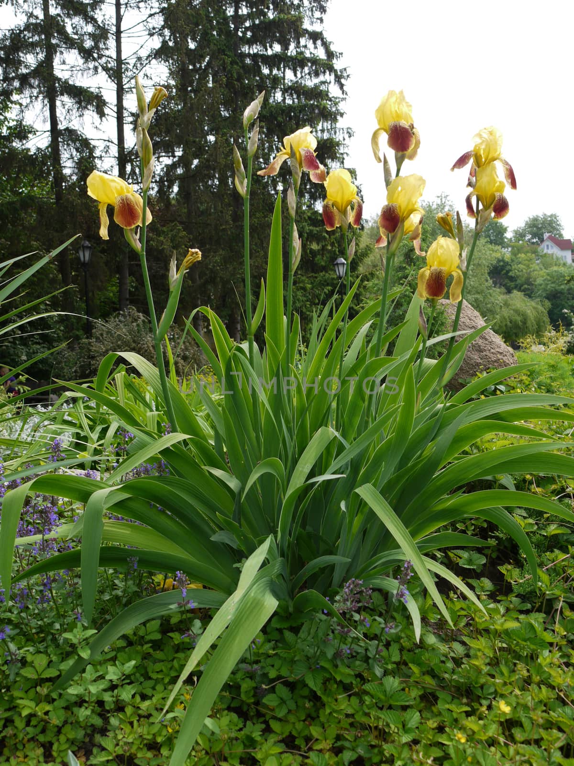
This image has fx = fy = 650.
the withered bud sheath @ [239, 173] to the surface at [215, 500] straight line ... 51.1 centimetres.
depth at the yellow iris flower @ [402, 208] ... 94.1 centimetres.
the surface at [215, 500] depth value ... 103.3 centimetres.
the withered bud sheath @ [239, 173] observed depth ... 100.7 centimetres.
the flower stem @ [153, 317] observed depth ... 95.9 centimetres.
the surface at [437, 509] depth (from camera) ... 101.5 centimetres.
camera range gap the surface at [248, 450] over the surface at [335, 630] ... 14.2 centimetres.
